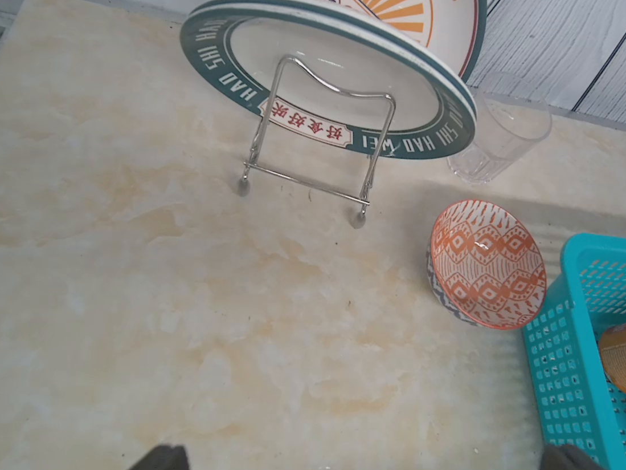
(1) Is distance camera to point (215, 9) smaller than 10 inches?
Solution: yes
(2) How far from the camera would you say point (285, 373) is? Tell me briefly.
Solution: The distance between the lens and point (285, 373) is 12.0 inches.
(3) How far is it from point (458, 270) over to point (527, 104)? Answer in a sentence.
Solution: A string stretched from point (458, 270) to point (527, 104) would measure 7.2 inches.
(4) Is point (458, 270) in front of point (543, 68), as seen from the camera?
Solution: yes
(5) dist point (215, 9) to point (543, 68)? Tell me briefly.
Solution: As the crow flies, point (215, 9) to point (543, 68) is 18.6 inches.
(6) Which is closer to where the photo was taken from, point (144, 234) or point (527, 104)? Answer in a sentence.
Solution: The nearer to the camera, of point (144, 234) and point (527, 104), is point (144, 234).
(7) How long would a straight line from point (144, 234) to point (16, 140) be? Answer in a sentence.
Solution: A straight line from point (144, 234) to point (16, 140) would be 5.0 inches long.
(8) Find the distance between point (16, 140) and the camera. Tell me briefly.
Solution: The picture puts point (16, 140) at a depth of 13.3 inches.
